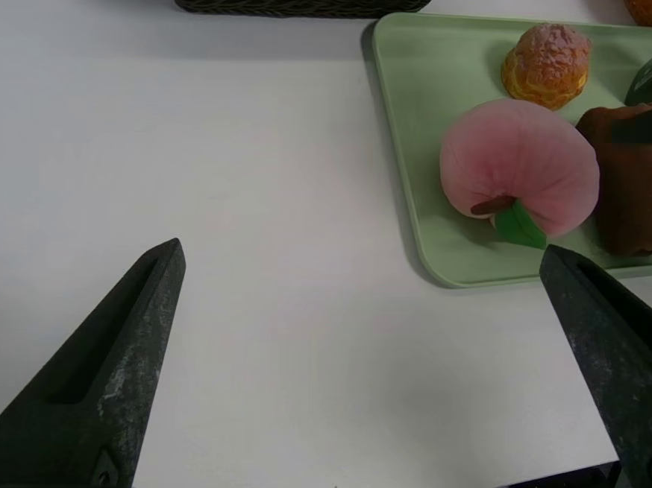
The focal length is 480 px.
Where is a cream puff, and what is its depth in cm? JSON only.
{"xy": [546, 65], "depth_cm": 41.4}
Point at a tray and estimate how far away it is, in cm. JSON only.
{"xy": [437, 245], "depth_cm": 38.3}
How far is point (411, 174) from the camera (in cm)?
40.0
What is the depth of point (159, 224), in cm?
34.5
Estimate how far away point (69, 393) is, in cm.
7.8
